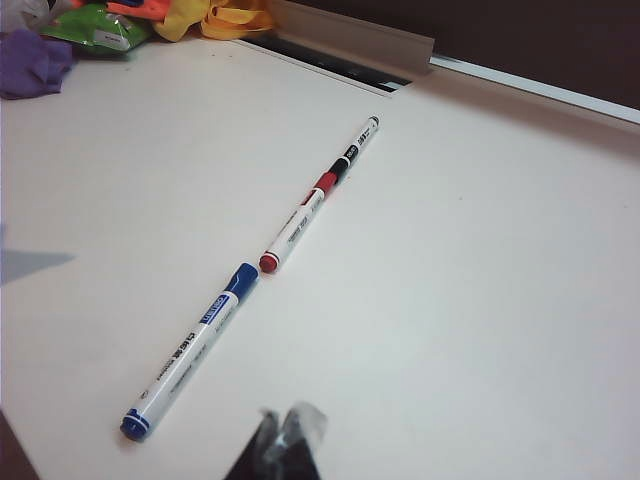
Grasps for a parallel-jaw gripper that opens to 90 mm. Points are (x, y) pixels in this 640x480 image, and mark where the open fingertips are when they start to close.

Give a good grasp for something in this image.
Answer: [[178, 334], [223, 350]]

